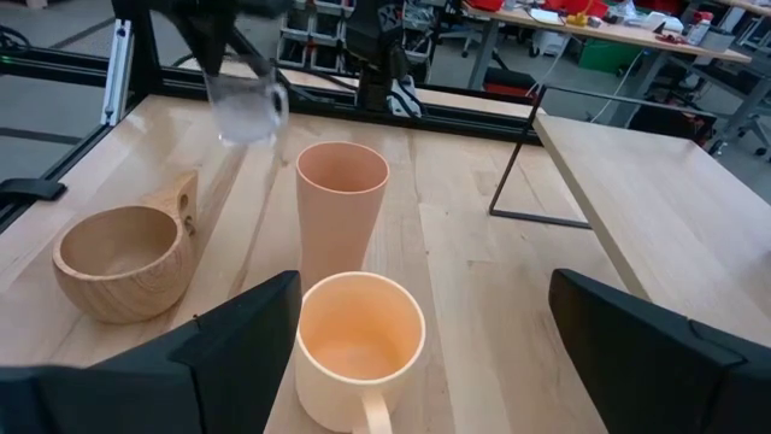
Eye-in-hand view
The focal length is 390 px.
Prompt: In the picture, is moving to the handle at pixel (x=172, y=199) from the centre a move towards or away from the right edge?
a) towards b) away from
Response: b)

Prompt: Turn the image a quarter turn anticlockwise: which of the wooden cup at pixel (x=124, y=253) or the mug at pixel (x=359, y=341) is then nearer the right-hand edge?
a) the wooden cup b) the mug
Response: b)

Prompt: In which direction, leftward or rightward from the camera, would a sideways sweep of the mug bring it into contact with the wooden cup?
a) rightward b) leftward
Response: b)

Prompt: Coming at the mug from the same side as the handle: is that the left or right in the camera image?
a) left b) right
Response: a)

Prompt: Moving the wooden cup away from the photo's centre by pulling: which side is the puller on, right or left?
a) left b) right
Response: a)

